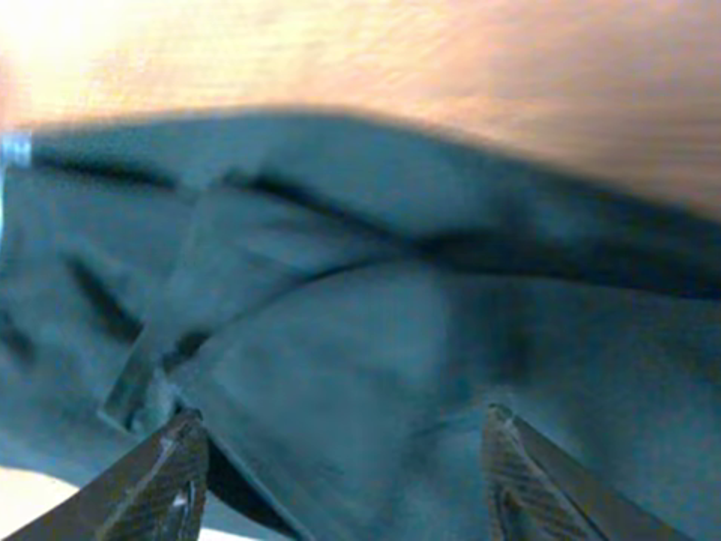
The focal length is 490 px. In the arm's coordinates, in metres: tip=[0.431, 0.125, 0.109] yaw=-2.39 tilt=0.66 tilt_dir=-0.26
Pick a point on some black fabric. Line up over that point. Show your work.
Black fabric: pixel (245, 262)
Going straight down, the gripper lands at: (435, 392)
Offset right in the picture ≈ -0.085 m
Offset up in the picture ≈ 0.052 m
Picture right, in the arm's axes = (cos(yaw), sin(yaw)) = (cos(-2.39), sin(-2.39)) = (-0.731, -0.683)
Picture up, in the arm's axes = (-sin(yaw), cos(yaw)) = (0.683, -0.731)
Move = offset right * picture right + offset up * picture up = -0.085 * (-0.731, -0.683) + 0.052 * (0.683, -0.731) = (0.098, 0.020) m
Target = tip + move = (0.431, 0.125) + (0.098, 0.020) = (0.529, 0.145) m
Distance to move = sqrt(0.098^2 + 0.020^2) = 0.100 m
Lined up before moving (within 0.02 m)? 0.100 >= 0.02, so no
